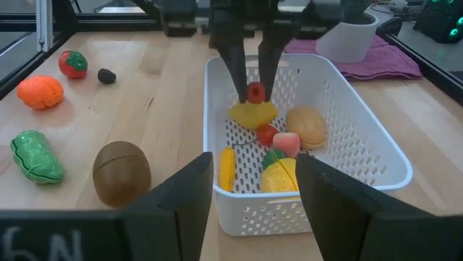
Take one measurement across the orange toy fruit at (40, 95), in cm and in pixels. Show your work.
True size ≈ 4.9 cm
Edges: (40, 75), (40, 109)
Size in the image = 109 − 75 = 34 px
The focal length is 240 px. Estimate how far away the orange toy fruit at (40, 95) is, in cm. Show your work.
Depth = focal length × true size ÷ size in the image = 240 × 4.9 ÷ 34 = 34.6 cm
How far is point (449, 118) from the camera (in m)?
0.346
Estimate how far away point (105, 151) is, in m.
0.229
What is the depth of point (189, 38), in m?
0.537
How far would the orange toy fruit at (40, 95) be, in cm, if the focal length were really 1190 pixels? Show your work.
Depth = focal length × true size ÷ size in the image = 1190 × 4.9 ÷ 34 = 171.5 cm
